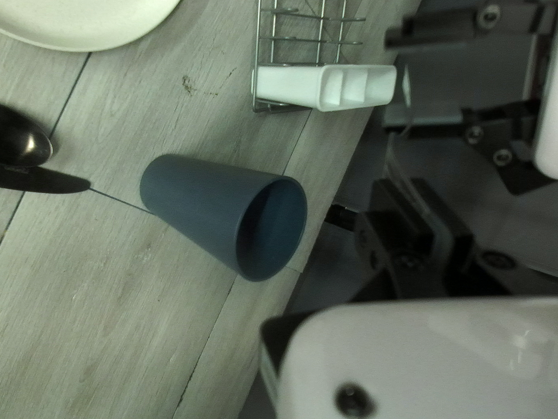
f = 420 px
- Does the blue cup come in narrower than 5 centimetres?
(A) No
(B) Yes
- A
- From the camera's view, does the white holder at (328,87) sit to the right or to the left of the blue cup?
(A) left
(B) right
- B
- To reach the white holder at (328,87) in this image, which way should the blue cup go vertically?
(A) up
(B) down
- A
